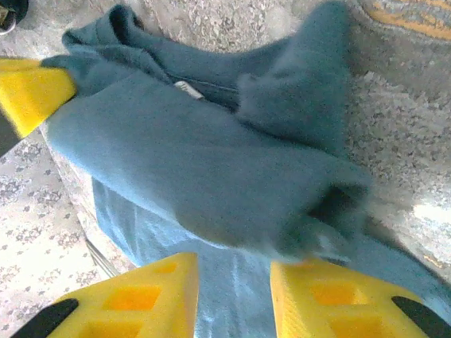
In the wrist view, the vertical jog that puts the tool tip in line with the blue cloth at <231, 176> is 0.024 meters up.
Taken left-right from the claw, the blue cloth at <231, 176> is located 0.001 meters left.
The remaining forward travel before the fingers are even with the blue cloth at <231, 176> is 0.011 meters.
